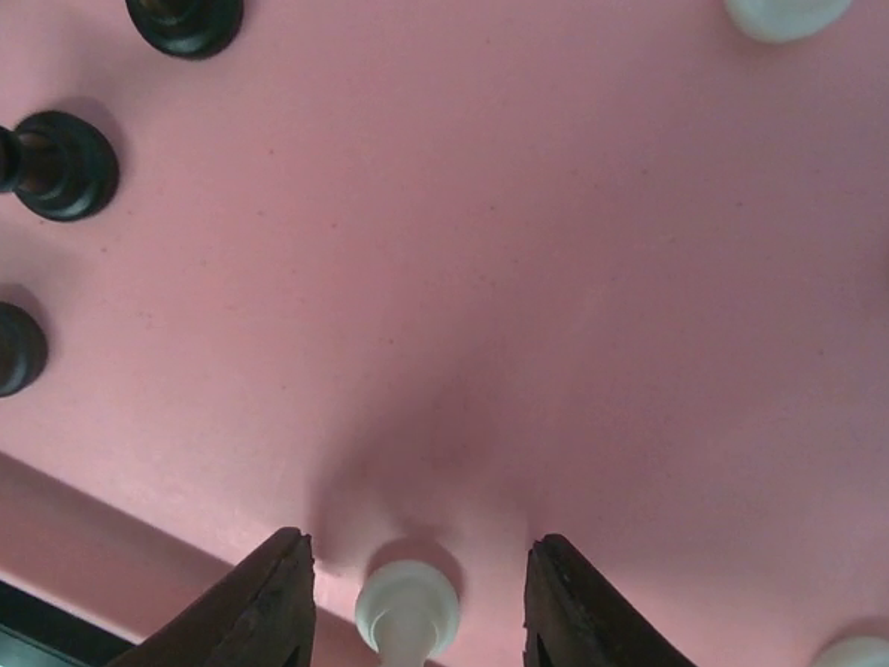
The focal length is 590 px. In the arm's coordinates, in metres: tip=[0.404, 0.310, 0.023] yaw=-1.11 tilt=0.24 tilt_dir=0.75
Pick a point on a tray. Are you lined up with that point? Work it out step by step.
Tray: pixel (507, 224)
Going straight down, the gripper lands at: (427, 548)
Offset right in the image ~ 0.012 m
Offset up in the image ~ 0.054 m
Image right, in the arm's axes = (cos(yaw), sin(yaw)) = (cos(-1.11), sin(-1.11)) = (0.445, -0.896)
Image up, in the arm's axes = (-sin(yaw), cos(yaw)) = (0.896, 0.445)
Move = offset right * image right + offset up * image up = 0.012 * (0.445, -0.896) + 0.054 * (0.896, 0.445) = (0.054, 0.013) m
New position = tip + move = (0.404, 0.310) + (0.054, 0.013) = (0.458, 0.323) m
Distance to move = sqrt(0.054**2 + 0.013**2) = 0.056 m
Lined up (within 0.02 m)? 0.056 >= 0.02, so no
